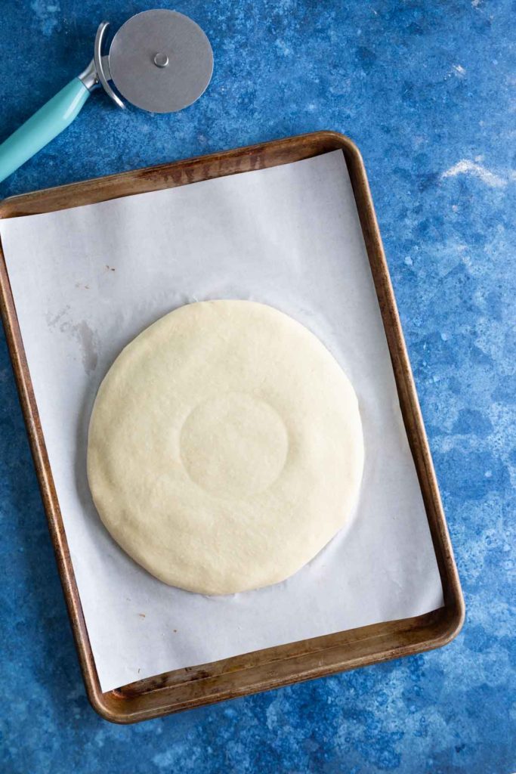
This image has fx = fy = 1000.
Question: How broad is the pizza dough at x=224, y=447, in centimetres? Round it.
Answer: About 24 cm.

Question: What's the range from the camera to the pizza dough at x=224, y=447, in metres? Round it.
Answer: About 0.88 m.

